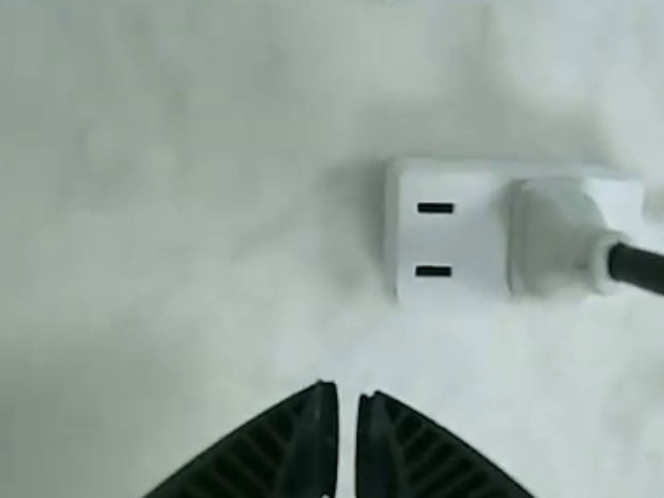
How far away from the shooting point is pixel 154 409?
0.575 feet

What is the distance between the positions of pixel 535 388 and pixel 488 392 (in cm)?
1.0

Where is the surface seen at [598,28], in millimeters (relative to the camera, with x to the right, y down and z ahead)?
(53, -44, 158)

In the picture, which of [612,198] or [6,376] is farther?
[6,376]

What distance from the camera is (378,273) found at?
0.550 feet

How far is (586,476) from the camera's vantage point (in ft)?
0.560

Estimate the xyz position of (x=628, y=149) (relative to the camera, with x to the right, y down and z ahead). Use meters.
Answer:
(0.061, -0.021, 0.161)

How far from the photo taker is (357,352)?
0.170 meters

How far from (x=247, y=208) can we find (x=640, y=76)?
0.278 feet

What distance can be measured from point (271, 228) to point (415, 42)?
0.048 metres

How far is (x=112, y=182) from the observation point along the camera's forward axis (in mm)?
169

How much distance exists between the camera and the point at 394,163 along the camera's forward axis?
161 mm

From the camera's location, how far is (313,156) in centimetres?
16.5

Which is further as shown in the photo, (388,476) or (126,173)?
(126,173)

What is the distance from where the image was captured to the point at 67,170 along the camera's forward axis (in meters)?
0.169

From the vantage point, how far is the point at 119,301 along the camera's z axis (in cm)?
17.2

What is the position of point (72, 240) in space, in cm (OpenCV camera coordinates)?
(-5.4, -0.2, 17.1)

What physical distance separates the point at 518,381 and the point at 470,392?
0.011 m

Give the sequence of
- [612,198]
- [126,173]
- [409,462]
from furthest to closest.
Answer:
1. [126,173]
2. [612,198]
3. [409,462]

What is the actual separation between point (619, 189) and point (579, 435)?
0.187ft

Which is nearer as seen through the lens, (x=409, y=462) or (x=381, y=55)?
(x=409, y=462)

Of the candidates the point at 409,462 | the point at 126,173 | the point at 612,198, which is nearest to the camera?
the point at 409,462

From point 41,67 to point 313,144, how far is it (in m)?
0.056
